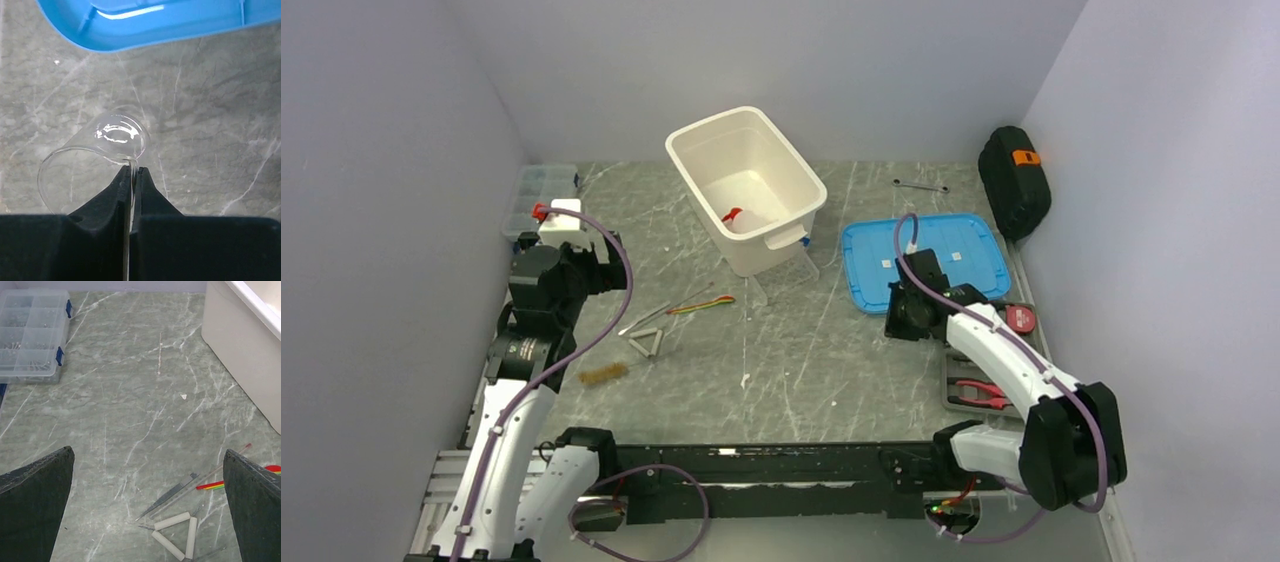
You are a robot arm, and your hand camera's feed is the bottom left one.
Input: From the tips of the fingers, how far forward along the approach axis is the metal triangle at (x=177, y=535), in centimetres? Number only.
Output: 2.4
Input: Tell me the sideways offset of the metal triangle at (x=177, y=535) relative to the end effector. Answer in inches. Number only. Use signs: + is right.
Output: 1.3
